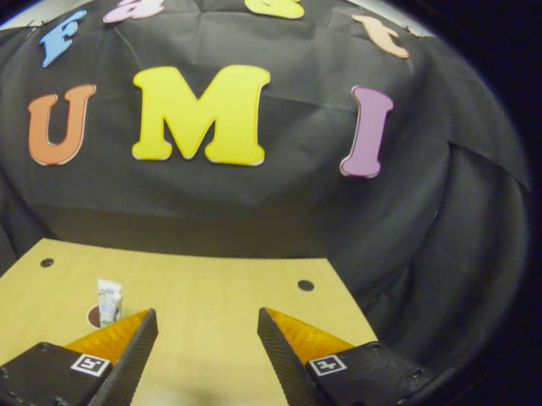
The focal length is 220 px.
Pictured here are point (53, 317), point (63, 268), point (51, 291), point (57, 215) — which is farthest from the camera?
point (57, 215)

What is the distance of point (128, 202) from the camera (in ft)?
1.74

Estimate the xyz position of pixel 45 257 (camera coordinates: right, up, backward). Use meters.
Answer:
(-0.784, -0.213, -0.420)

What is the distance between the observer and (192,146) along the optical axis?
19.96 inches

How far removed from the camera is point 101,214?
1.714 ft

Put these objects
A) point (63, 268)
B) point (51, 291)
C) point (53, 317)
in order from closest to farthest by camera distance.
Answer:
point (53, 317) < point (51, 291) < point (63, 268)

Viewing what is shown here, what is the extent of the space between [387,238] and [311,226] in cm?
33.0

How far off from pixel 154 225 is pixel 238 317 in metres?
0.40

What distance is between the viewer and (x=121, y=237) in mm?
575

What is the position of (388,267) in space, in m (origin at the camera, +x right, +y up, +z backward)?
(0.530, -0.288, -0.794)

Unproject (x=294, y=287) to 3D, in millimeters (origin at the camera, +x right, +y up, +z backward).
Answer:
(85, -291, -620)

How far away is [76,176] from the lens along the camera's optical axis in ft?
1.50

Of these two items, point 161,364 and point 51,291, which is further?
point 51,291

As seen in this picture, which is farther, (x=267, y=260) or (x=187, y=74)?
(x=267, y=260)

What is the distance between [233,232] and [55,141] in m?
0.69

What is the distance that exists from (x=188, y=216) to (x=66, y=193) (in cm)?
44.7

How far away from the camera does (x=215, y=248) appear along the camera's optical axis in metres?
0.66

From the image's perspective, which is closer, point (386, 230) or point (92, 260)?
point (92, 260)

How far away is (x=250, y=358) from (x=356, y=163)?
2.045 ft

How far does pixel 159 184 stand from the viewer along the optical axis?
53.0 cm

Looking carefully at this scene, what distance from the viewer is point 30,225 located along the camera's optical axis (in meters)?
0.45

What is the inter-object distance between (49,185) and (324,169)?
89.5 centimetres

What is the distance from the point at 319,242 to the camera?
0.70 m
